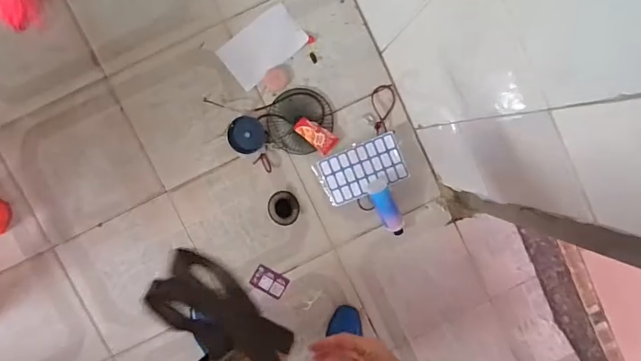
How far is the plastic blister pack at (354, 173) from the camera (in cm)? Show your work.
Edges: (322, 187), (401, 153)
Actual size ≈ 20.4 cm
Size in pixels = √((401 - 322)² + (187 - 153)²) = 86 px
Focal length ≈ 420 px
Depth = focal length · actual size / size in pixels = 420 · 20.4 / 86 = 99.6 cm
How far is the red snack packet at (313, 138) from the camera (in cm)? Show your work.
Edges: (299, 119), (333, 148)
Actual size ≈ 10.6 cm
Size in pixels = √((333 - 299)² + (148 - 119)²) = 45 px
Depth = focal length · actual size / size in pixels = 420 · 10.6 / 45 = 98.9 cm
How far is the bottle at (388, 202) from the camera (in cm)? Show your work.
Edges: (374, 180), (397, 235)
Actual size ≈ 14.2 cm
Size in pixels = √((397 - 374)² + (235 - 180)²) = 60 px
Depth = focal length · actual size / size in pixels = 420 · 14.2 / 60 = 99.4 cm
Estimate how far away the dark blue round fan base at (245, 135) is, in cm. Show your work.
Edges: (226, 135), (267, 135)
Actual size ≈ 9.5 cm
Size in pixels = 267 - 226 = 41 px
Depth = focal length · actual size / size in pixels = 420 · 9.5 / 41 = 97.3 cm
